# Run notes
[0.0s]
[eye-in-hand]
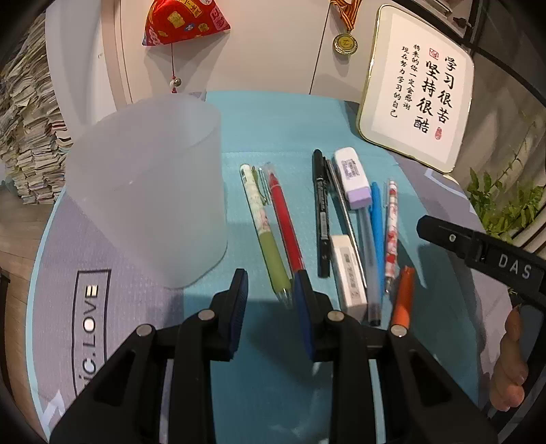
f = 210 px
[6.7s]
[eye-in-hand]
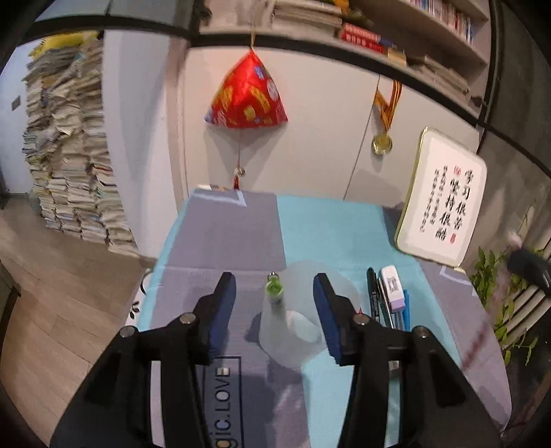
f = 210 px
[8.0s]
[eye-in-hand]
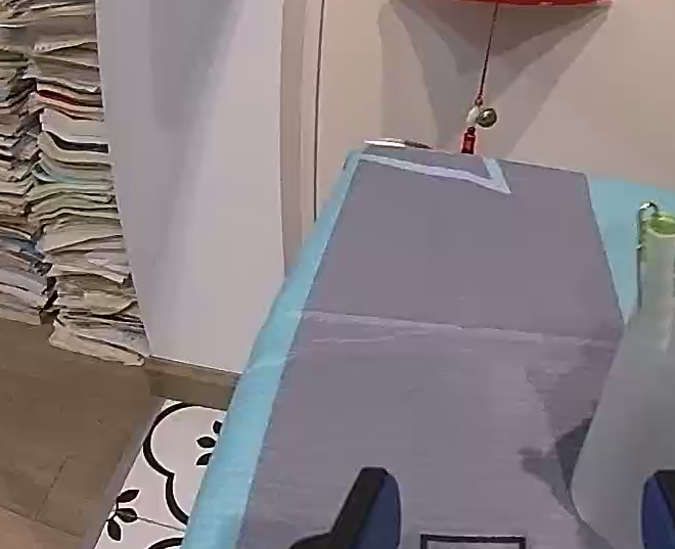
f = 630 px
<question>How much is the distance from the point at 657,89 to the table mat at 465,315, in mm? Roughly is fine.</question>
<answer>distance from the point at 657,89 to the table mat at 465,315 is roughly 429 mm</answer>
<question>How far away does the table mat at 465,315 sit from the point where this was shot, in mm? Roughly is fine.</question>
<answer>The table mat at 465,315 has a depth from the camera of 314 mm.</answer>
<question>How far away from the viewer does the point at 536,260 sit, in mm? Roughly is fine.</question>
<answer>The distance between the lens and the point at 536,260 is 355 mm.</answer>
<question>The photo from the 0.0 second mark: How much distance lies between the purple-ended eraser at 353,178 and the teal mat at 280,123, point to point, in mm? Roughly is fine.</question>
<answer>Straight-line distance, the purple-ended eraser at 353,178 to the teal mat at 280,123: 133 mm.</answer>
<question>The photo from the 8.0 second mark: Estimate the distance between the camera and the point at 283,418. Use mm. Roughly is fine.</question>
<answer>From where the picture was taken, the point at 283,418 is about 261 mm away.</answer>
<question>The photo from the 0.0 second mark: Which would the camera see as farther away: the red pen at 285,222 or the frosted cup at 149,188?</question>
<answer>Measured from the camera, the farther of the red pen at 285,222 and the frosted cup at 149,188 is the red pen.</answer>
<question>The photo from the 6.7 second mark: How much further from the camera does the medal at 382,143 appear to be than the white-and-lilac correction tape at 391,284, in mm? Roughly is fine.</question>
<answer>The front-to-back separation from the white-and-lilac correction tape at 391,284 back to the medal at 382,143 is 272 mm.</answer>
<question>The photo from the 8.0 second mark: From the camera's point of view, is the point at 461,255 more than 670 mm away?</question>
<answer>no</answer>
